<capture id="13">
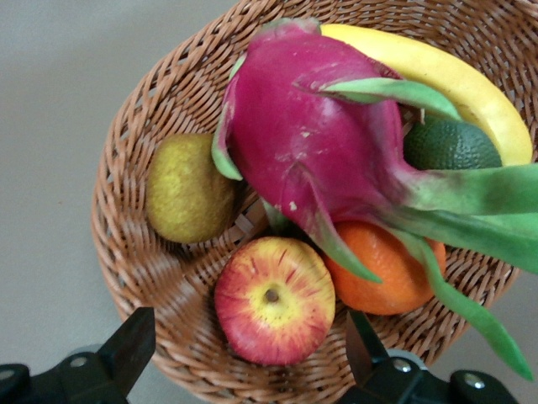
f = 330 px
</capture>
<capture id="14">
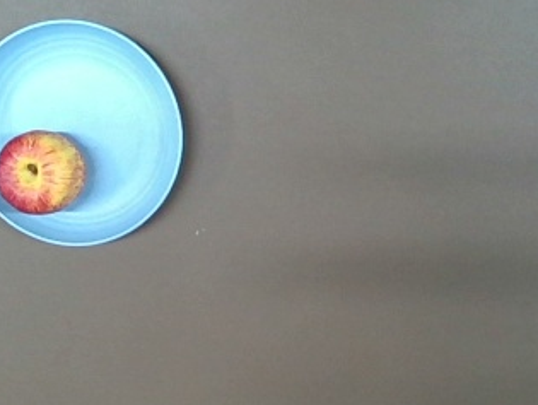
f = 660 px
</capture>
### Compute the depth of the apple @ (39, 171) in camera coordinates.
54.5 centimetres

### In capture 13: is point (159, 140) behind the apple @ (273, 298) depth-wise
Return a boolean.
true

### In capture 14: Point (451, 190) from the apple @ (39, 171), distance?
36.5 centimetres

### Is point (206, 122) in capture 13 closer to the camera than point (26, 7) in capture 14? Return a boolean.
true

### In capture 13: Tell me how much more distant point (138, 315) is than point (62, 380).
4.1 centimetres

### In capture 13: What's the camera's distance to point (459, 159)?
19.5 centimetres

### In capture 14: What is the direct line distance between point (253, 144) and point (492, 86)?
21.7 centimetres

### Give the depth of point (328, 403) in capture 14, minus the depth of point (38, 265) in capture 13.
42.3 centimetres

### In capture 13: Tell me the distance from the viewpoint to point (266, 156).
16.4 centimetres

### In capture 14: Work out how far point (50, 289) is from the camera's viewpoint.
62.4 centimetres

